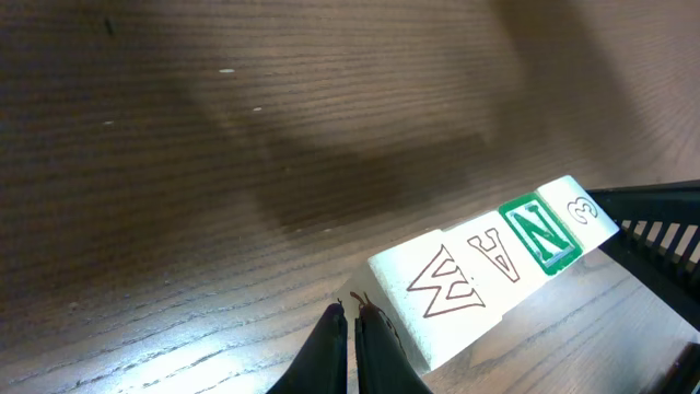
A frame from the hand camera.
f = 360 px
Is the distance from the camera to the spot at (236, 377) greater than the distance to the spot at (335, 207)?
no
Looking at this photo, what's the depth of the spot at (308, 106)? [millimeters] Number only.
153
What is the depth value of the spot at (482, 32)? [millimeters] Number only.
215
i need the depth for the spot at (148, 38)
[millimeters] Number only.
121
Is the camera more than 200 mm away from the spot at (116, 51)?
no
Compute the depth of the spot at (63, 296) in camera coordinates. [millimeters] Number only.
109
Give an estimate of the distance between the spot at (63, 296) and the spot at (335, 207). [millimeters] Number only.
100
